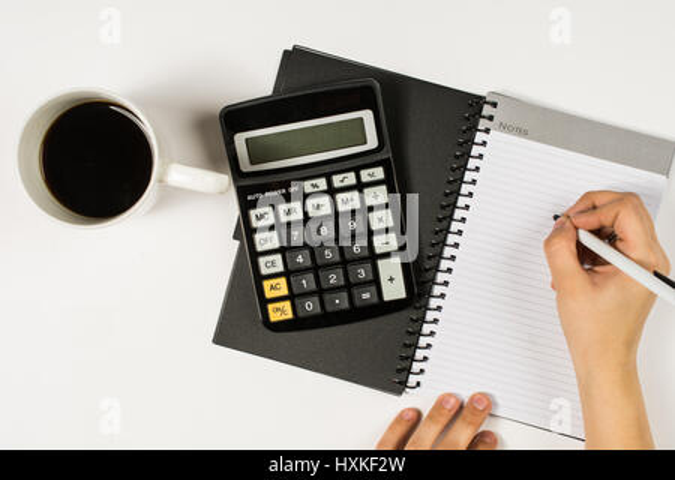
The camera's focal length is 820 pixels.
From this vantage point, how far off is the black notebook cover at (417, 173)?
Estimated at 55.3 centimeters.
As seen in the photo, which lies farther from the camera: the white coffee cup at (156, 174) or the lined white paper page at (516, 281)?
The lined white paper page, by depth.
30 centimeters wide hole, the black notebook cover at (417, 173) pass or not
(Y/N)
Y
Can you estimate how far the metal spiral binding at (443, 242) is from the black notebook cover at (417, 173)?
Around 5.0 centimeters.
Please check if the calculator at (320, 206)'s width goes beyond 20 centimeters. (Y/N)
N
